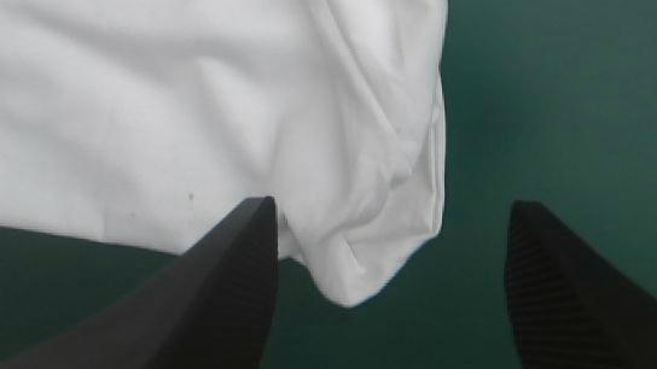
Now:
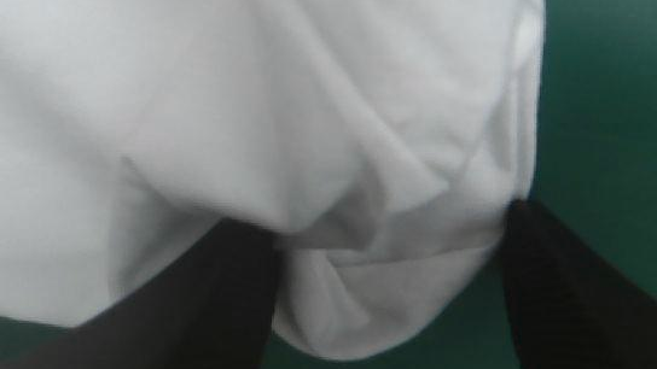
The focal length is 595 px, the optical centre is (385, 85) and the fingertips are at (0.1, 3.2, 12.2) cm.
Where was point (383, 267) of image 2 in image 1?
[369, 244]
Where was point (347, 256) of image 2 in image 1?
[356, 234]
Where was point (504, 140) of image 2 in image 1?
[429, 170]
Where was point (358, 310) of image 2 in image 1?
[360, 266]
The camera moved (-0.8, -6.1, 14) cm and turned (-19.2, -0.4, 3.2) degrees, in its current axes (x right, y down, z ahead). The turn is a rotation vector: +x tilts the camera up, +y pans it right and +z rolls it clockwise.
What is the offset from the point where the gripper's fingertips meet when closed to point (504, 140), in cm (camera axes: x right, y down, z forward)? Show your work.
Match in image 1: (429, 170)
Lens distortion: small
Corrected for the turn = (429, 170) rotated by (19.2, 0.4, -3.2) degrees = (433, -34)
Shift in y = -34 - 140 = -174 px
Pixels from centre = -34 - 85 = -119 px
Depth = (focal length × move down - pixels from centre × move ahead) / shift = (595 × (-6.1) - (-119) × 14) / (-174) = (-3629.5 - (-1666)) / (-174) = -1963.5 / (-174) = 11.3 cm
Right of the camera = (x - centre x) × depth / focal length = (504 - 385) × 11.3 / 595 = 2.3 cm
Down from the camera = (y - centre y) × depth / focal length = (140 - 85) × 11.3 / 595 = 1.0 cm
Offset = (right, down, depth) - fingertips = (2.3, 1.0, 11.3) - (0.1, 3.2, 12.2) = (2.2, -2.2, -0.9) cm
Between the fingers? no
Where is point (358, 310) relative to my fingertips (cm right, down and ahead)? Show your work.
Match in image 1: (360, 266)
Lens distortion: small
Corrected for the turn = (360, 266) rotated by (19.2, 0.4, -3.2) degrees = (369, 62)
Shift in y = 62 - 310 = -248 px
Pixels from centre = 62 - 85 = -23 px
Depth = (focal length × move down - pixels from centre × move ahead) / shift = (595 × (-6.1) - (-23) × 14) / (-248) = (-3629.5 - (-322)) / (-248) = -3307.5 / (-248) = 13.3 cm
Right of the camera = (x - centre x) × depth / focal length = (358 - 385) × 13.3 / 595 = -0.6 cm
Down from the camera = (y - centre y) × depth / focal length = (310 - 85) × 13.3 / 595 = 5.0 cm
Offset = (right, down, depth) - fingertips = (-0.6, 5.0, 13.3) - (0.1, 3.2, 12.2) = (-0.7, 1.8, 1.1) cm
Between the fingers? no
